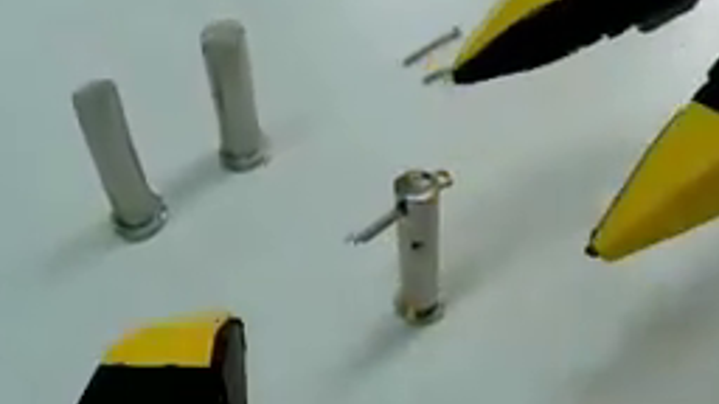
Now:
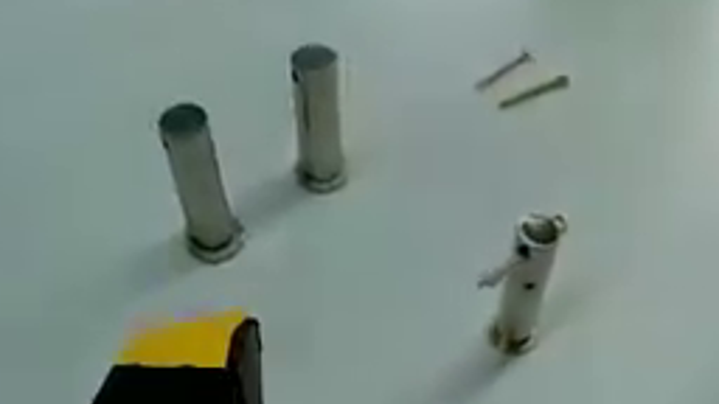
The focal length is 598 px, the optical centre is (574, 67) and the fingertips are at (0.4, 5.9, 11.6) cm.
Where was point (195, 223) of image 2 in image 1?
[117, 203]
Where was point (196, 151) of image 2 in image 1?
[112, 131]
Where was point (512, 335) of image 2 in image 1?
[418, 305]
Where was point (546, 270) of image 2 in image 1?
[433, 227]
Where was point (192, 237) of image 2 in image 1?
[117, 217]
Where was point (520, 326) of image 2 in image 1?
[423, 295]
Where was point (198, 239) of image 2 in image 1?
[121, 219]
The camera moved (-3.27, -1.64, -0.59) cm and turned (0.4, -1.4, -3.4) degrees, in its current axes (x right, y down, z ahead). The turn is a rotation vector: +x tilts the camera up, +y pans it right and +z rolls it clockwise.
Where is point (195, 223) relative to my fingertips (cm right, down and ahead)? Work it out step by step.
Same point in image 1: (117, 203)
Lens distortion: too large to triangulate
Depth ≈ 19.1 cm
Right of the camera ≈ -14.6 cm
Down from the camera ≈ 6.0 cm
Offset = (right, down, depth) − fingertips = (-14.6, 6.0, 19.1) − (0.4, 5.9, 11.6) = (-15.0, 0.1, 7.5) cm
Between the fingers? no
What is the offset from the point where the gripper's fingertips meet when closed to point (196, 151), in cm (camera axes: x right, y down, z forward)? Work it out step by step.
Same point in image 1: (112, 131)
Lens distortion: too large to triangulate
Depth ≈ 17.7 cm
Right of the camera ≈ -13.2 cm
Down from the camera ≈ 3.0 cm
Offset = (right, down, depth) − fingertips = (-13.2, 3.0, 17.7) − (0.4, 5.9, 11.6) = (-13.6, -2.9, 6.1) cm
Between the fingers? no
